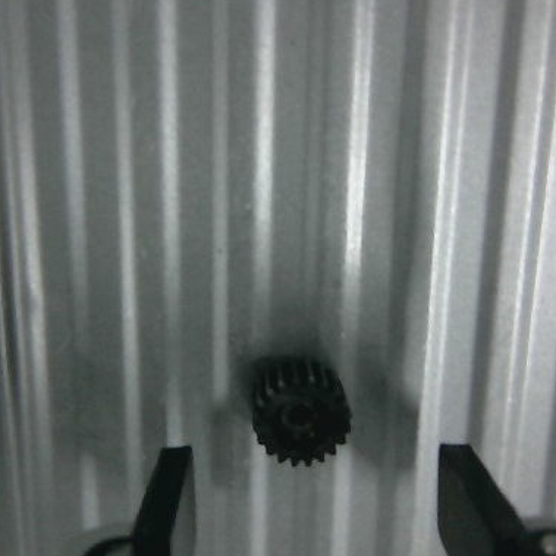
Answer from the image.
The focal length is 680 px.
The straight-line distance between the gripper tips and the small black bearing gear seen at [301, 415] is 2 centimetres.
